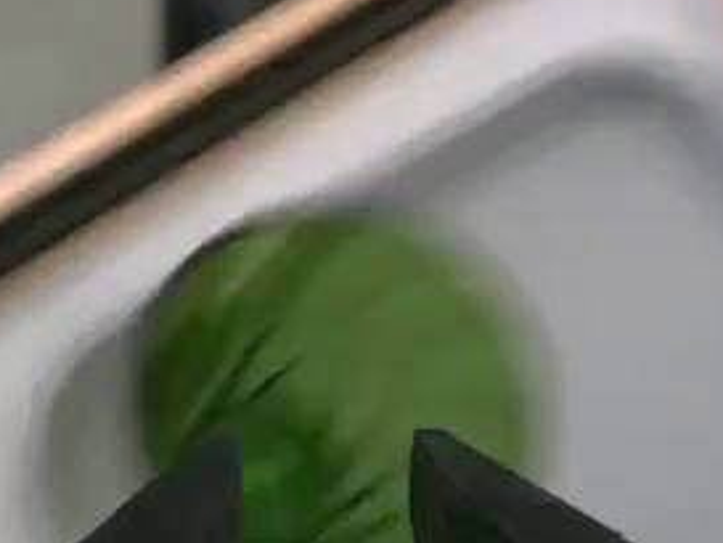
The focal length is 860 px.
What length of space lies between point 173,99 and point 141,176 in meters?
0.042

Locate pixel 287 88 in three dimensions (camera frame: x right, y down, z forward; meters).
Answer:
(-0.035, -0.082, 0.392)

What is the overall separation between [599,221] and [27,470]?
0.269m

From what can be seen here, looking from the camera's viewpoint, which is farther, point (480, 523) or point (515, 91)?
point (515, 91)

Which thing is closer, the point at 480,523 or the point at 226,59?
the point at 480,523

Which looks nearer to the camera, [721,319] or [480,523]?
[480,523]

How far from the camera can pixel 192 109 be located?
380 millimetres

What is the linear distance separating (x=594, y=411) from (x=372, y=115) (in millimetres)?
161

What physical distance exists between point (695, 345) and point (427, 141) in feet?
0.480

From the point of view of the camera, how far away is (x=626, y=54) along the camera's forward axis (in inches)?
17.31

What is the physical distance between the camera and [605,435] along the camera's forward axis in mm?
369

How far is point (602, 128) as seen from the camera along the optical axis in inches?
16.58

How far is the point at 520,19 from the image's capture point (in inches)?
17.16

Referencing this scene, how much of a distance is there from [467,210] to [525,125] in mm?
53

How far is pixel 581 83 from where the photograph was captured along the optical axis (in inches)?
16.81

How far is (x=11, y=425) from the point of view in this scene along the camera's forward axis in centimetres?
30.7

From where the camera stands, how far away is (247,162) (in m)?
0.378

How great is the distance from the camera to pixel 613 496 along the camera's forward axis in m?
0.360

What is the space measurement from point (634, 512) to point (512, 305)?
97 mm

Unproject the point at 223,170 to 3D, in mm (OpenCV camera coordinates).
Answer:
(-61, -44, 373)

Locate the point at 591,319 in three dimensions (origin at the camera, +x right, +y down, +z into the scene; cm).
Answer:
(9.8, 2.1, 38.7)
